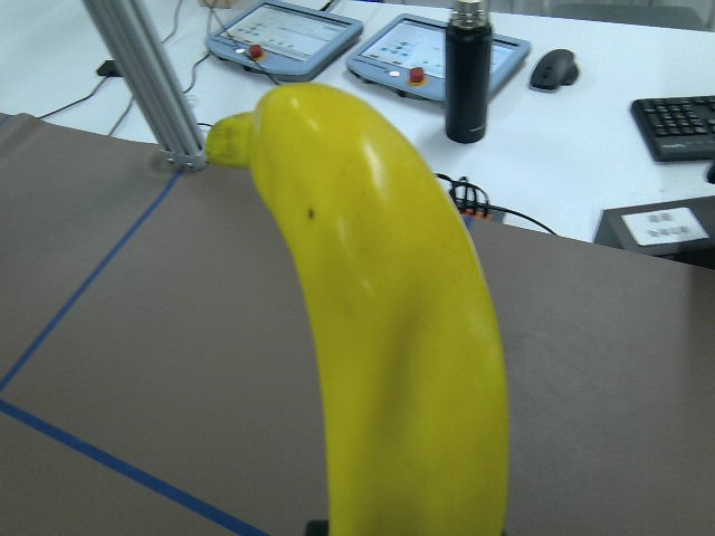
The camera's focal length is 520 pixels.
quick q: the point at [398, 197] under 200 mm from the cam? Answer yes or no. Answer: Yes.
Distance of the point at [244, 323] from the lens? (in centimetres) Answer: 55.7 cm.
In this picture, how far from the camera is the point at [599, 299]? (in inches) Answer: 20.6 in.
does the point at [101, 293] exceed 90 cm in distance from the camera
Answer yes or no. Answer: No.
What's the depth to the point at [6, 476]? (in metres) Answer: 0.481 m.
